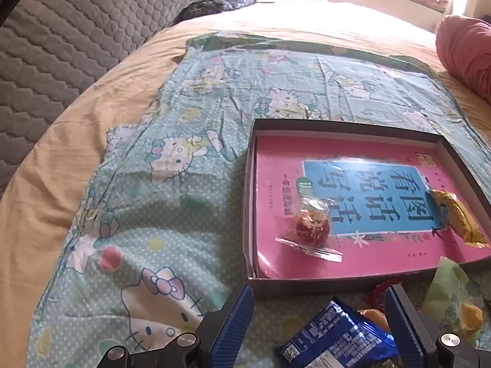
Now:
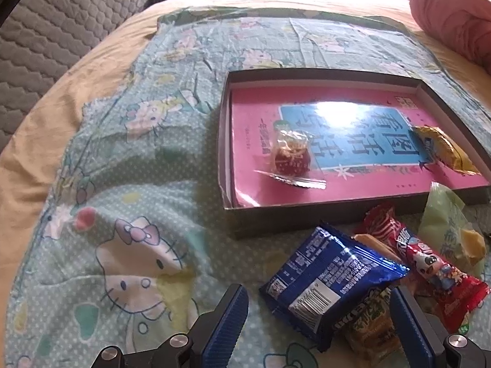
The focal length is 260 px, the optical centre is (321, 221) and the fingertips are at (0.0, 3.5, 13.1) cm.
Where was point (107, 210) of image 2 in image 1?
[132, 255]
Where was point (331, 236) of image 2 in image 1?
[343, 312]
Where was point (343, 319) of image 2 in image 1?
out of view
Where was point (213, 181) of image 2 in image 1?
[236, 238]
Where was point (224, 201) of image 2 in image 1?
[247, 267]
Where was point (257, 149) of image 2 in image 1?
[279, 209]
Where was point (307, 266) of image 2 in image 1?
[319, 337]
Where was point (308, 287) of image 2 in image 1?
[319, 357]
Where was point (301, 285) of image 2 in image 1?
[313, 354]
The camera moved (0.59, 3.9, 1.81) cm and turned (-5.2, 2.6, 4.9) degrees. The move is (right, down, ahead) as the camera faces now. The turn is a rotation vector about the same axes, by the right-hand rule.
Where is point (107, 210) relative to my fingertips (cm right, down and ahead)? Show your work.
Match in image 1: (132, 255)
Lens distortion: too large to triangulate
Depth by eye ≈ 16.8 cm
Right of the camera ≈ -18.5 cm
Down from the camera ≈ -1.0 cm
Offset = (right, down, depth) - fingertips = (-18.5, -1.0, 16.8) - (0.0, 3.5, 13.1) = (-18.5, -4.5, 3.7) cm
Between the fingers? no
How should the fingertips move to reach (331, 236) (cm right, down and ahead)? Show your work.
Match in image 1: (343, 312)
Lens distortion: too large to triangulate
Depth by eye ≈ 17.0 cm
Right of the camera = (x - centre x) × depth / focal length = (331 - 321) × 17.0 / 260 = 0.7 cm
Down from the camera = (y - centre y) × depth / focal length = (236 - 221) × 17.0 / 260 = 1.0 cm
Offset = (right, down, depth) - fingertips = (0.7, 1.0, 17.0) - (0.0, 3.5, 13.1) = (0.7, -2.5, 3.9) cm
Between the fingers? no
